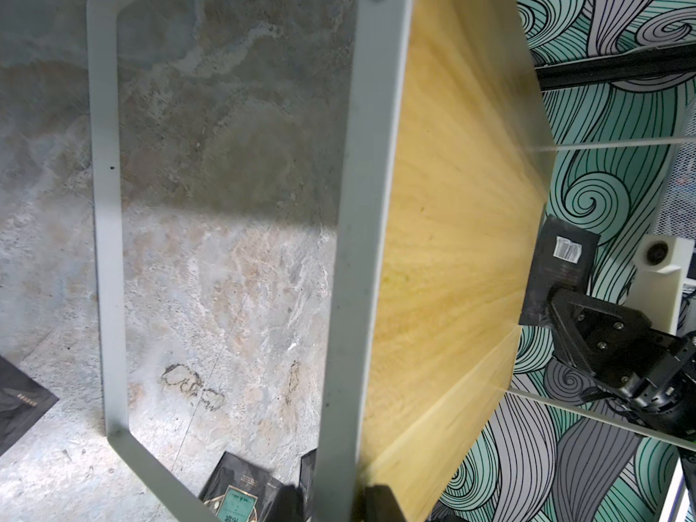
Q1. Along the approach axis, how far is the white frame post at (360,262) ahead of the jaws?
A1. 0.9 cm

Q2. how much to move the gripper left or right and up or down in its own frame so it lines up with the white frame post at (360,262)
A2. 0.6 cm to the right / 6.3 cm up

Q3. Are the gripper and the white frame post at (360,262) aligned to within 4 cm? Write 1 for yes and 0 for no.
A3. 0

